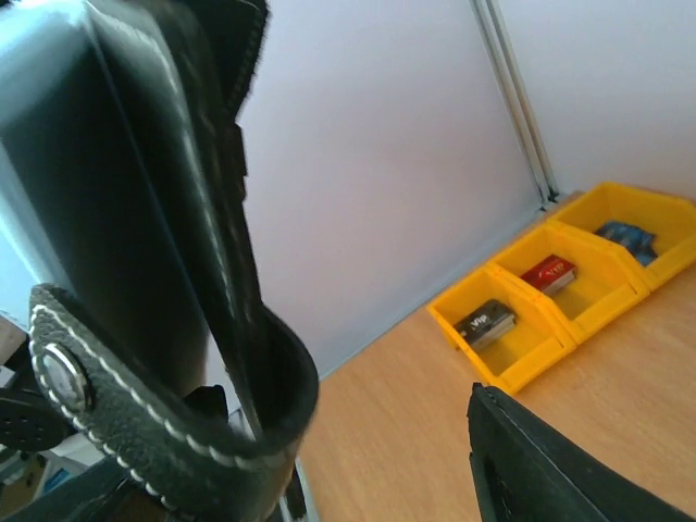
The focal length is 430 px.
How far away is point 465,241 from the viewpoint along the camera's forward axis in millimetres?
876

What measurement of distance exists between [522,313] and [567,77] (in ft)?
1.251

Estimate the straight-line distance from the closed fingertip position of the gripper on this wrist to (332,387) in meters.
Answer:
0.695

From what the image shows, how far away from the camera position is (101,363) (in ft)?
0.198

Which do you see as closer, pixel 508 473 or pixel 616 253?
pixel 508 473

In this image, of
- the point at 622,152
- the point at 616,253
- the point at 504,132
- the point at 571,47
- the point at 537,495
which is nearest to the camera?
the point at 537,495

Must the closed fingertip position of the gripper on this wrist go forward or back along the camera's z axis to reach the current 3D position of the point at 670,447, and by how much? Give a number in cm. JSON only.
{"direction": "forward", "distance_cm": 34.1}

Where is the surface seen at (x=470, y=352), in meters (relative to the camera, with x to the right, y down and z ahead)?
(0.165, 0.125, 0.562)

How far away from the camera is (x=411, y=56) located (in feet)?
2.321

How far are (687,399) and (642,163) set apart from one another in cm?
36.8

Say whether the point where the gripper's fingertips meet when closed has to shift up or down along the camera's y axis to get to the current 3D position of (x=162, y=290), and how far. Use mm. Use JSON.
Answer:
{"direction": "up", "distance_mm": 28}

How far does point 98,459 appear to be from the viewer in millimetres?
398

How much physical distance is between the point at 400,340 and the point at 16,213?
0.734m

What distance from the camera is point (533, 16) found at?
2.134ft

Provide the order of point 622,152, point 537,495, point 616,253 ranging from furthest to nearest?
1. point 622,152
2. point 616,253
3. point 537,495

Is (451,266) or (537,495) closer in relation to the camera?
(537,495)

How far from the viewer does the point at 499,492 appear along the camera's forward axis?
0.079m

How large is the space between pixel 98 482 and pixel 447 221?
0.829 m

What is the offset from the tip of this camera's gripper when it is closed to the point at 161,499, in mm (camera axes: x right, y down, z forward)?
(-27, 1, -35)

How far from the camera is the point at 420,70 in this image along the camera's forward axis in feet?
2.366

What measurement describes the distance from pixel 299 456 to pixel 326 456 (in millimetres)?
53

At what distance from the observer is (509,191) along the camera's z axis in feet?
2.853

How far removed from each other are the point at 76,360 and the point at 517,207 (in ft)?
3.038

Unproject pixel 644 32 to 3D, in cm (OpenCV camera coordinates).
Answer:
(37.0, -27.9, 52.3)

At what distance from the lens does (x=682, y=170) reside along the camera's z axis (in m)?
0.602

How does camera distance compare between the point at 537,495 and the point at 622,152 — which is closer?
the point at 537,495

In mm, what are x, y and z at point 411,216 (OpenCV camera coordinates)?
(126, -78, 814)
